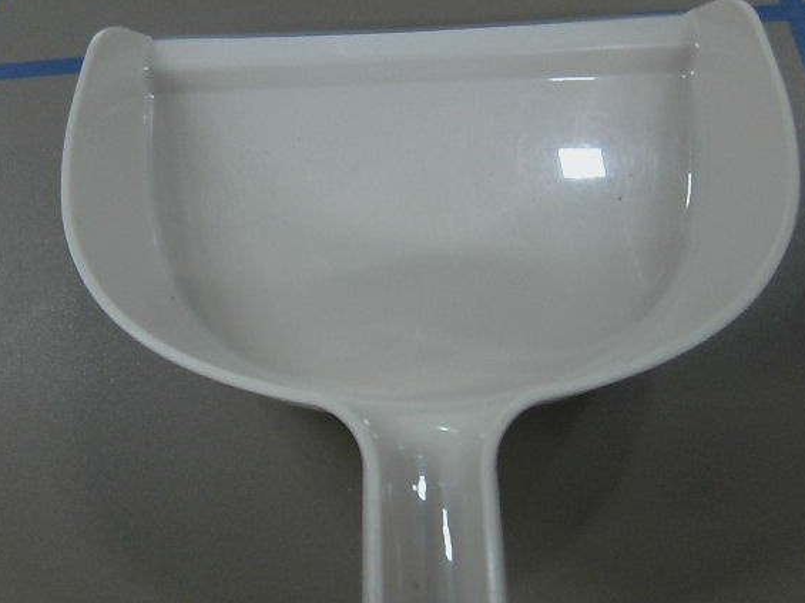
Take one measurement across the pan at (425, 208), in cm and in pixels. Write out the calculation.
True span ≈ 15.4 cm
Edges: (145, 346), (734, 318)
Apparent span = √((734 - 145)² + (346 - 318)²) = 590 px
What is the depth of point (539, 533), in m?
0.224
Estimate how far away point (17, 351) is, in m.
0.263
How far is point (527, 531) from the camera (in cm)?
22.5
